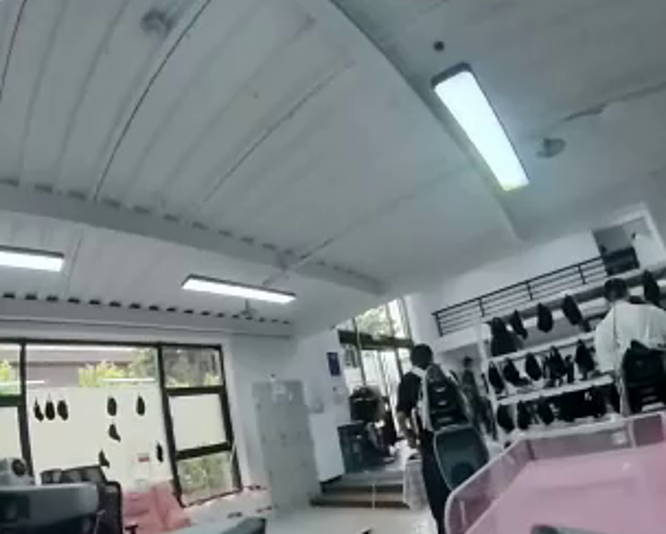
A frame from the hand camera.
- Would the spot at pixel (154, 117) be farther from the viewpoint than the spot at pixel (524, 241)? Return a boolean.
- false
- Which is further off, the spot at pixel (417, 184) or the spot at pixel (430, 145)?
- the spot at pixel (417, 184)
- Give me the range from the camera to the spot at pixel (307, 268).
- 3.66 m
